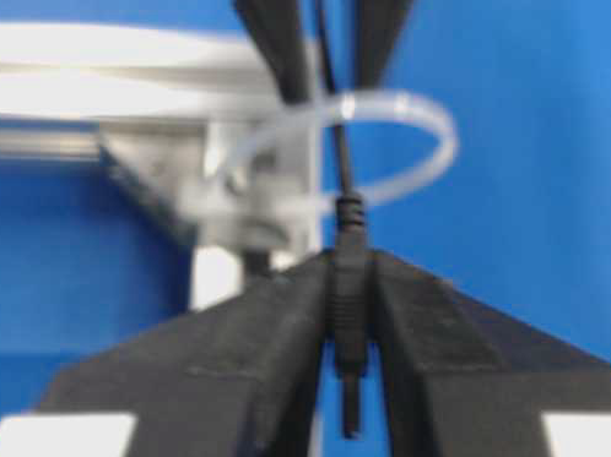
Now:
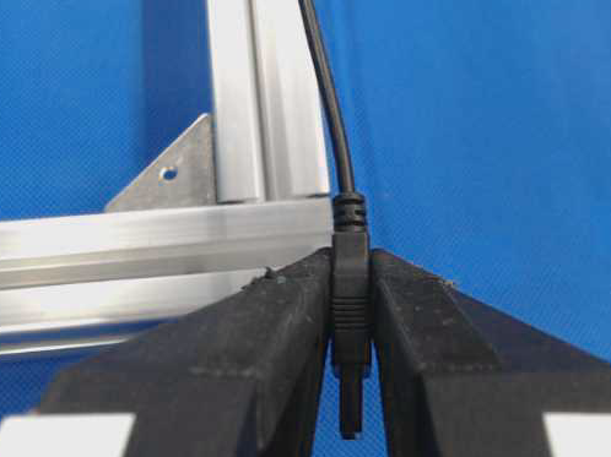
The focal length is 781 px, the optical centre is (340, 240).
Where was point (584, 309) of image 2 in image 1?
out of view
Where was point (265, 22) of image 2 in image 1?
out of view
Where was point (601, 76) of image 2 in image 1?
out of view
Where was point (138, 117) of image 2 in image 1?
out of view
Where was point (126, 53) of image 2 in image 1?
out of view
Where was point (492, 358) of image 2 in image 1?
on the gripper
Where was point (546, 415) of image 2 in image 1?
on the gripper
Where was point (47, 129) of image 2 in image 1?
out of view
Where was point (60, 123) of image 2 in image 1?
out of view
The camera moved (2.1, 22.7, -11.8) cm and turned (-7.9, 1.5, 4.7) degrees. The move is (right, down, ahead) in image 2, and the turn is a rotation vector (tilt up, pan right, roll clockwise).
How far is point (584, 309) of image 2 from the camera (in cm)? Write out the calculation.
Same point in image 1: out of view, so can't triangulate
Depth ≈ 23.3 cm
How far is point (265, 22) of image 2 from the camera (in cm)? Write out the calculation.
Same point in image 1: out of view, so can't triangulate
Depth ≈ 24.1 cm
